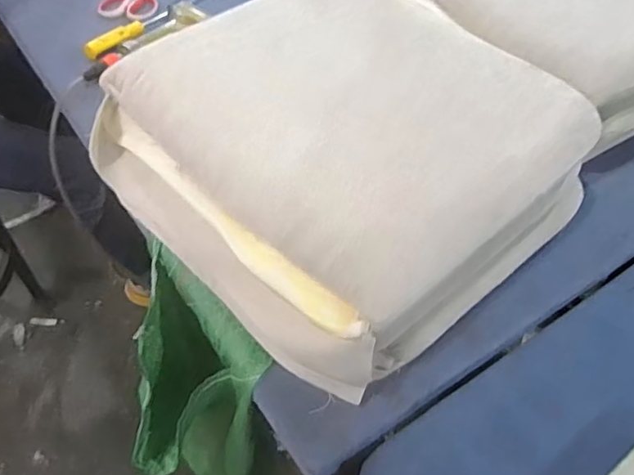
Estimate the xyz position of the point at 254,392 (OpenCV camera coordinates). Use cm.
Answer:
(-6.2, 16.0, 55.1)

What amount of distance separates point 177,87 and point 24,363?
110.2cm

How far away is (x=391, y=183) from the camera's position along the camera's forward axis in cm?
48.7

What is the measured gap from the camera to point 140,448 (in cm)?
66.3

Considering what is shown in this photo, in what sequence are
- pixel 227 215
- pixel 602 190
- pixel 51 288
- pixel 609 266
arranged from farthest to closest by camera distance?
pixel 51 288, pixel 602 190, pixel 609 266, pixel 227 215

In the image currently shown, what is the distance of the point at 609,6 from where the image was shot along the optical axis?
0.743m

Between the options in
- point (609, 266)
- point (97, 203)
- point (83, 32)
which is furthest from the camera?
point (97, 203)

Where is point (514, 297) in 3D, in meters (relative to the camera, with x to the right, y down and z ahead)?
(0.236, 0.072, 0.621)

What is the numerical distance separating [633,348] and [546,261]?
16.2cm

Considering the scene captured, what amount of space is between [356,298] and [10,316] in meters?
1.330

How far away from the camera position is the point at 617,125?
690mm

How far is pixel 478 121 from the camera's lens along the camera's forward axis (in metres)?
0.539

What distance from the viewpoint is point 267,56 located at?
0.612 meters

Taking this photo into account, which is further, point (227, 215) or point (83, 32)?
point (83, 32)

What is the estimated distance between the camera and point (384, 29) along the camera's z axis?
654mm

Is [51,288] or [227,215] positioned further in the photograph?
[51,288]

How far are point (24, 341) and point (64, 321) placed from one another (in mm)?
103

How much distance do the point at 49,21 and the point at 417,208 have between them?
0.841 metres

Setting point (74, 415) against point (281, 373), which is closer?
point (281, 373)

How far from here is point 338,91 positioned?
1.906ft

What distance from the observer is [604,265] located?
682mm

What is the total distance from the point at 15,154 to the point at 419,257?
2.974 ft

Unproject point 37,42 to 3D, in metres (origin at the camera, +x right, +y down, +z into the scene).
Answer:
(-0.462, -0.321, 0.965)
